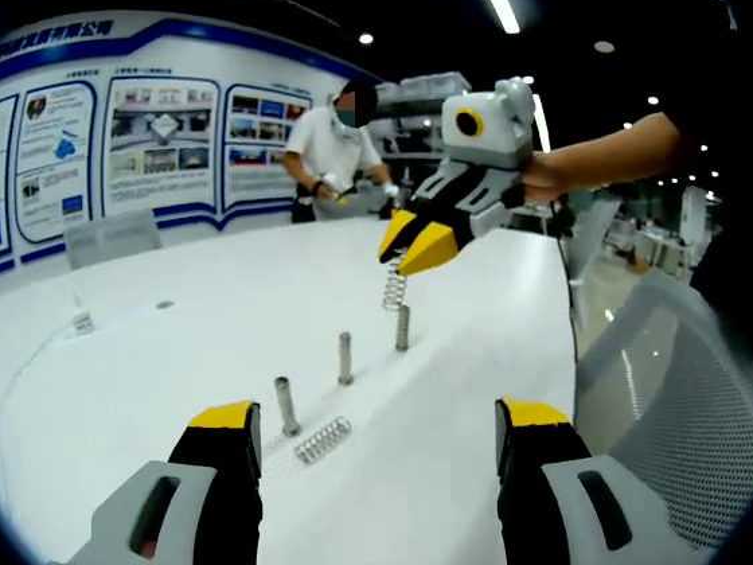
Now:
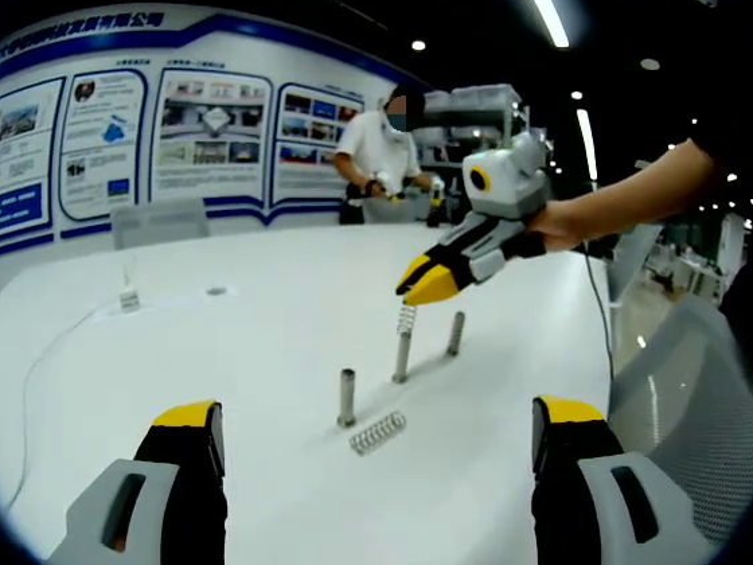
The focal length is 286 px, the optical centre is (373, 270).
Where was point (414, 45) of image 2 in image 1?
[362, 38]
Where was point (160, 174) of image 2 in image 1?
[112, 187]
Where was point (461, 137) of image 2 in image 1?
[412, 128]
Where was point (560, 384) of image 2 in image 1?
[521, 370]
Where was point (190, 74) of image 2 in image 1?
[137, 82]
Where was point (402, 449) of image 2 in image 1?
[352, 456]
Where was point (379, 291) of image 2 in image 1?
[327, 288]
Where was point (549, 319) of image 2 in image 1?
[506, 303]
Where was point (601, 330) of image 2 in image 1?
[563, 309]
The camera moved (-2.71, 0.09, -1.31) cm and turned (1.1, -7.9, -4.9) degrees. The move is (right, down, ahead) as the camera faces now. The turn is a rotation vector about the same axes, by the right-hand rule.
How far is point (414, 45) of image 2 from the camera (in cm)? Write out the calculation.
In image 1: (362, 38)
Lens distortion: too large to triangulate
Depth by eye ≈ 222.3 cm
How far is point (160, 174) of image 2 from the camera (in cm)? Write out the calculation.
In image 1: (112, 187)
Lens distortion: too large to triangulate
Depth by eye ≈ 152.8 cm
